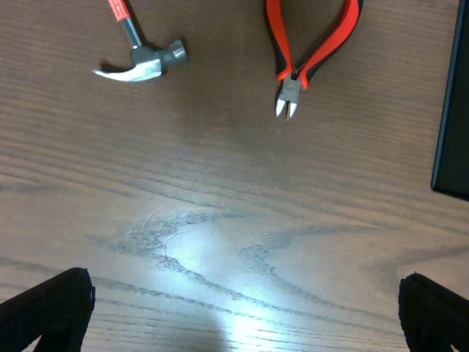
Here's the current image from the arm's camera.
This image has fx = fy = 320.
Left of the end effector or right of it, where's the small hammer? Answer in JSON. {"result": "left"}
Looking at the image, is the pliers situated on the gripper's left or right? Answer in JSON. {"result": "right"}
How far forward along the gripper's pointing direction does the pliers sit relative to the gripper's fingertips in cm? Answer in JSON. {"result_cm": 17.3}
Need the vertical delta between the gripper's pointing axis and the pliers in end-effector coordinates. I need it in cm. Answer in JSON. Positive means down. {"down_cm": -3.4}
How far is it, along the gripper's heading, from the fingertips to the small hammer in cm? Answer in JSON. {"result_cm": 16.4}
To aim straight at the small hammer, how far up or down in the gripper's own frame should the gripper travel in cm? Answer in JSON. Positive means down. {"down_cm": -4.8}
